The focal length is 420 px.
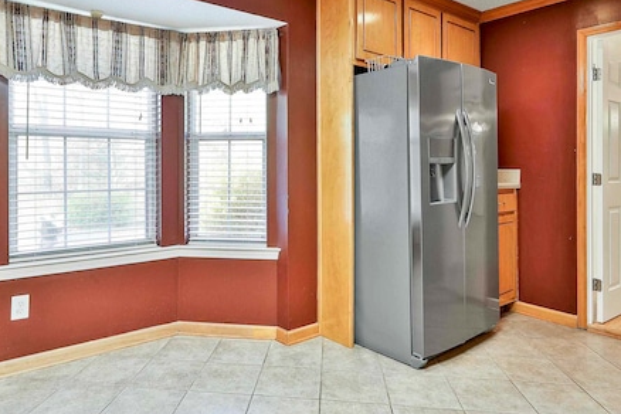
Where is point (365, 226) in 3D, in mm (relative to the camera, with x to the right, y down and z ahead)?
(333, 112, 2727)

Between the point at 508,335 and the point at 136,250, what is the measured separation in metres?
2.55

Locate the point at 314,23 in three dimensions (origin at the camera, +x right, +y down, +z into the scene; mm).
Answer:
(19, -1237, 2769)

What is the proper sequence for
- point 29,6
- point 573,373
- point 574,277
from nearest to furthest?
point 29,6, point 573,373, point 574,277

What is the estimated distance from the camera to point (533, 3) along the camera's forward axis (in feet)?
10.7

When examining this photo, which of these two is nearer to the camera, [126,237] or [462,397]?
[462,397]

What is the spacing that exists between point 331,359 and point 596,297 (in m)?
1.97

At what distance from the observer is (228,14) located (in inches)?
96.6

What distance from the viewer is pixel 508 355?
2778 mm

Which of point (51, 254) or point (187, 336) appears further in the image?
point (187, 336)

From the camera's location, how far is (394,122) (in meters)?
2.50

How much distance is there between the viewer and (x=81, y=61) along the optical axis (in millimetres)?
2297

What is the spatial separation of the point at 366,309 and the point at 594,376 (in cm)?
123

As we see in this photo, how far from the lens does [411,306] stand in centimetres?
253

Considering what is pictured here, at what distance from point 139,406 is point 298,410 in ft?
2.49

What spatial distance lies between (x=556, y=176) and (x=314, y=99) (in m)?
1.91

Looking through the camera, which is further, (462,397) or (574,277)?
(574,277)

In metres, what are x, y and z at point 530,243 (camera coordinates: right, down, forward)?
(1.68, 0.26, 3.47)

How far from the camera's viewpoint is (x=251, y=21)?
2.58 meters

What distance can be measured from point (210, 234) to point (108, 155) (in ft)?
2.85

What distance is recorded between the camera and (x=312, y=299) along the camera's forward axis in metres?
2.94

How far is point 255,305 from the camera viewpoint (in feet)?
9.49

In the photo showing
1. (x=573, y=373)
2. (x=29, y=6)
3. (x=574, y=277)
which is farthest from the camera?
(x=574, y=277)
